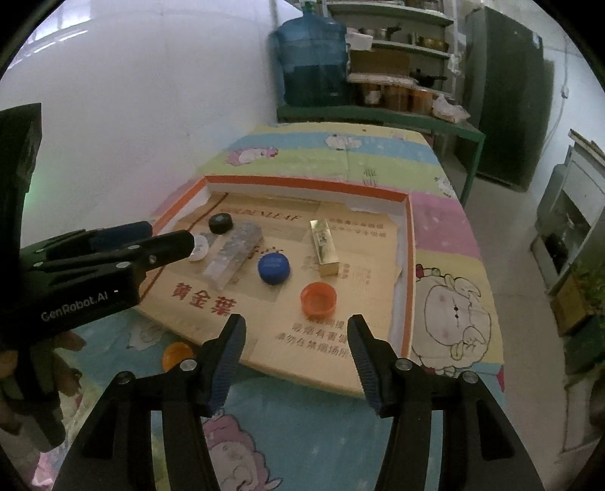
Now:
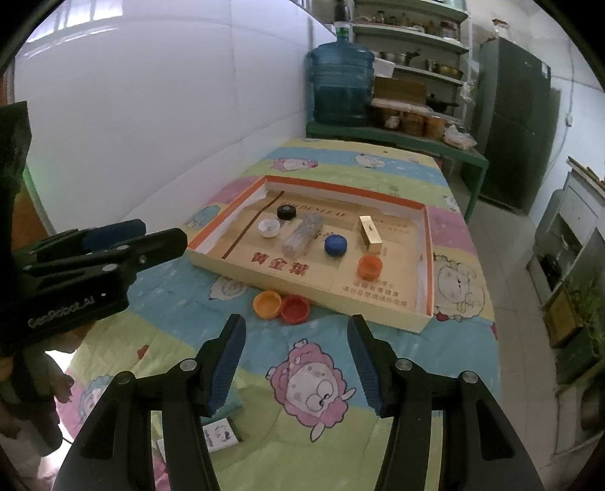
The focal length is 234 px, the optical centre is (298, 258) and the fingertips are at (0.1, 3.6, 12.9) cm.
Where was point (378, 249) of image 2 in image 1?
[334, 269]
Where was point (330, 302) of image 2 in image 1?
[256, 359]
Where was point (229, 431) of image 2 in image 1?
out of view
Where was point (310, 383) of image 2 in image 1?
[225, 466]
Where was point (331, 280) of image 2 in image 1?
[262, 322]
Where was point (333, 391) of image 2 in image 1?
[252, 478]
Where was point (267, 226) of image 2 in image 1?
[196, 245]
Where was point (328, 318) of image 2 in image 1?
[250, 383]
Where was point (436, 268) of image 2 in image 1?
[423, 290]
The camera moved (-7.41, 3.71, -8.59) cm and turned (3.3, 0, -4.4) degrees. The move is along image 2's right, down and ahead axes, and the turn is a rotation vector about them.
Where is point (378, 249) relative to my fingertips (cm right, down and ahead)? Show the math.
In image 1: (334, 269)
Lens distortion: too large to triangulate
Depth by eye ~ 29.8 cm
Right of the camera ~ 10.7 cm
Down from the camera ~ -1.1 cm
Offset = (right, down, depth) - fingertips = (10.7, -1.1, 29.8) - (0.1, 3.6, 12.9) = (10.6, -4.7, 16.9) cm
Between the fingers? no
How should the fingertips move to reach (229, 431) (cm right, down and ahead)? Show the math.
In image 1: out of view, so can't triangulate
Depth by eye ~ 14.5 cm
Right of the camera ~ -5.6 cm
Down from the camera ~ 14.1 cm
Offset = (right, down, depth) - fingertips = (-5.6, 14.1, 14.5) - (0.1, 3.6, 12.9) = (-5.7, 10.5, 1.6) cm
Between the fingers? no
